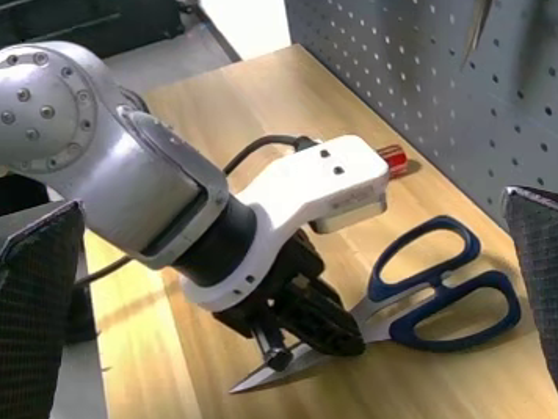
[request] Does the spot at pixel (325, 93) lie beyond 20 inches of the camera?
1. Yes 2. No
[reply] 1.
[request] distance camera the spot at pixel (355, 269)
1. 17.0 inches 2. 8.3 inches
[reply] 1.
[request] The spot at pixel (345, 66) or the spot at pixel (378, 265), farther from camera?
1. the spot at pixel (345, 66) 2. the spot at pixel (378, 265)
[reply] 1.
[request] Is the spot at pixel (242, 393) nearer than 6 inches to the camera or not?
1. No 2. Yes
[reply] 1.
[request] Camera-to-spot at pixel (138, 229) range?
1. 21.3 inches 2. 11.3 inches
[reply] 2.
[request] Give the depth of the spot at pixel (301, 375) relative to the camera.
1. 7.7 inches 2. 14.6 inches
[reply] 2.
